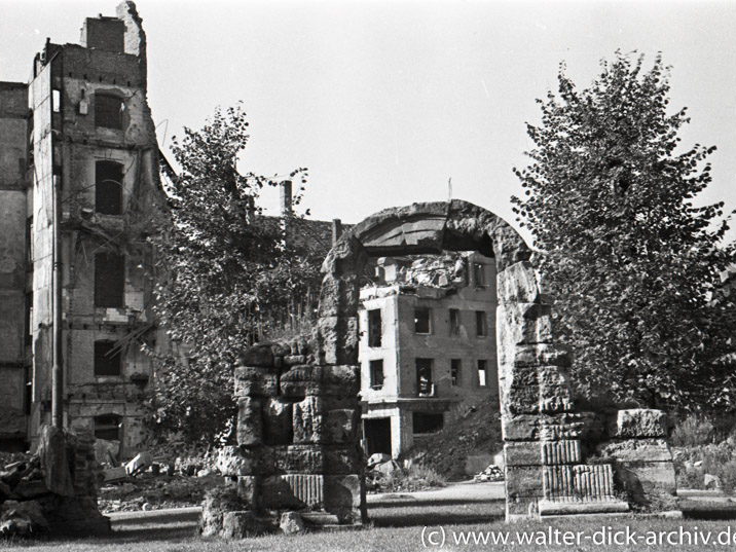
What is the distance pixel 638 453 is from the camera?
12391 mm

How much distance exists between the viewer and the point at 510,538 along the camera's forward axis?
34.2 ft

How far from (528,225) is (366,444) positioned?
25.1 m

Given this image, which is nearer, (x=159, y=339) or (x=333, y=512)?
(x=333, y=512)

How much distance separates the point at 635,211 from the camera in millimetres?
18613

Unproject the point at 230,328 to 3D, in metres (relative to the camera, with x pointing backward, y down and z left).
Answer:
(-19.01, 1.05, 2.75)

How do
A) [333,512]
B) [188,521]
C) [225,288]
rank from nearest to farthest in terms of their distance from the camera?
[333,512], [188,521], [225,288]

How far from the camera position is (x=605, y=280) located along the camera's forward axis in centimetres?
1857

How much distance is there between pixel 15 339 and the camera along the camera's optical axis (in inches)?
1446

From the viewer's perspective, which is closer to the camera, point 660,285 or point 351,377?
point 351,377

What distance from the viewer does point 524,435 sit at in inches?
495

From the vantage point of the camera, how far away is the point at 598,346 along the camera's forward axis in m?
18.4

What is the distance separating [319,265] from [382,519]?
32.7 ft

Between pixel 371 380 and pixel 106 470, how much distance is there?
20474 mm

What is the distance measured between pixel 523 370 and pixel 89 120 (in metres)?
26.7

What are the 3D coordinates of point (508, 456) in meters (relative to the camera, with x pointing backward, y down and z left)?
(-12.54, 2.38, -1.85)

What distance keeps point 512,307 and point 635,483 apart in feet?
9.15

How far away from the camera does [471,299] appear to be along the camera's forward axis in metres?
47.7

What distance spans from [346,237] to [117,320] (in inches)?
886

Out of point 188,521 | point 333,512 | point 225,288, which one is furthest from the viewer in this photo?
point 225,288

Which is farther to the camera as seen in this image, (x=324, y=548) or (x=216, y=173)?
(x=216, y=173)

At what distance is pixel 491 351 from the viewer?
157 ft

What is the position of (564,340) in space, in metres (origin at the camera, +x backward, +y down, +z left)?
(-19.25, 1.31, -3.98)
